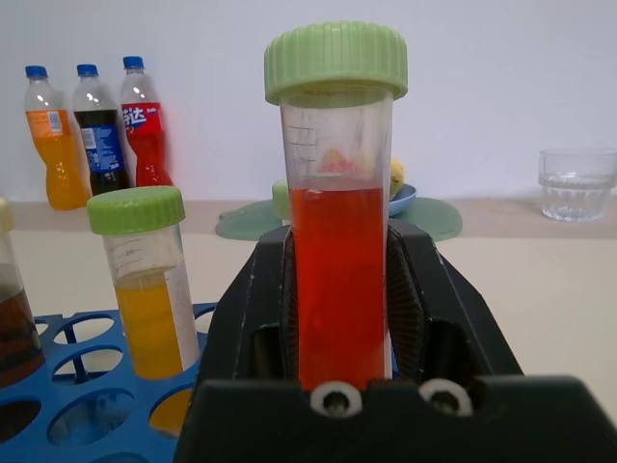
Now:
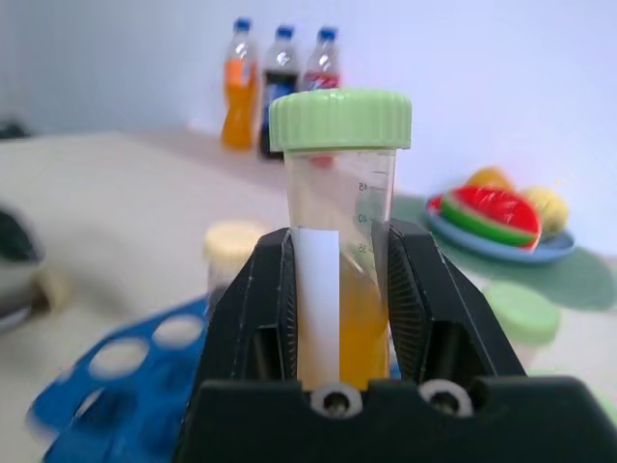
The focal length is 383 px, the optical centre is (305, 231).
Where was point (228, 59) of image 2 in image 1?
[31, 108]
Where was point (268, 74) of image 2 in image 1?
[81, 118]
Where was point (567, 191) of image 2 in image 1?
[397, 152]
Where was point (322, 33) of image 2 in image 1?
[127, 62]
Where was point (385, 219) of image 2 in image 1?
moved
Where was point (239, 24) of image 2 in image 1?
[32, 73]
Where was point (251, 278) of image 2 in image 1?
on the gripper
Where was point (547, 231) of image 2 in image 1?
[389, 187]
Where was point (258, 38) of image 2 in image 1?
[59, 83]
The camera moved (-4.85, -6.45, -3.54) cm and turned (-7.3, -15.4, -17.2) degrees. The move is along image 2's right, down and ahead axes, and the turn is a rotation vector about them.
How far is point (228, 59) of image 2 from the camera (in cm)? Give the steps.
Match in image 1: (31, 108)
Lens distortion: small
With the camera's turn undone = (31, 108) rotated by (7.3, 15.4, 17.2) degrees = (202, 15)
Disparity in y = 15 - 59 = -44 px
Pixels from centre = 15 - 231 = -216 px
Depth = (focal length * move down - pixels from centre * move ahead) / disparity = (383 * (-6.45) - (-216) * (-3.54)) / (-44) = (-2470.35 - 764.64) / (-44) = -3234.99 / (-44) = 73.5 cm
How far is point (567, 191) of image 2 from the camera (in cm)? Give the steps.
Match in image 1: (397, 152)
Lens distortion: small
With the camera's turn undone = (397, 152) rotated by (7.3, 15.4, 17.2) degrees = (552, 140)
Disparity in y = 140 - 191 = -51 px
Pixels from centre = 140 - 231 = -91 px
Depth = (focal length * move down - pixels from centre * move ahead) / disparity = (383 * (-6.45) - (-91) * (-3.54)) / (-51) = (-2470.35 - 322.14) / (-51) = -2792.49 / (-51) = 54.8 cm
